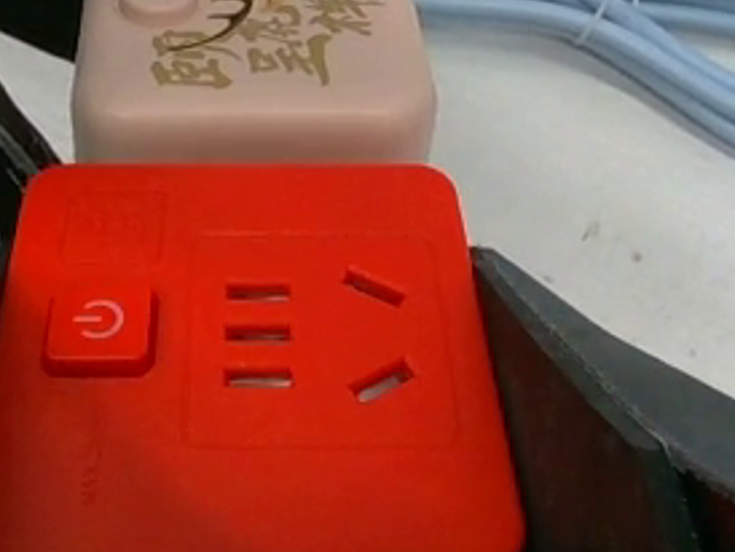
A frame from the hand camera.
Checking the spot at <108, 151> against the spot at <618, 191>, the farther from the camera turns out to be the spot at <618, 191>.
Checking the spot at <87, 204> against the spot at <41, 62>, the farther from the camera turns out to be the spot at <41, 62>.
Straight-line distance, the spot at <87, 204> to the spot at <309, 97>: 39 millimetres.
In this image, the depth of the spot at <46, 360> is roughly 118 millimetres.
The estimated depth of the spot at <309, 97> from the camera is 155 millimetres.
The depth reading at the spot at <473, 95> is 343 millimetres.
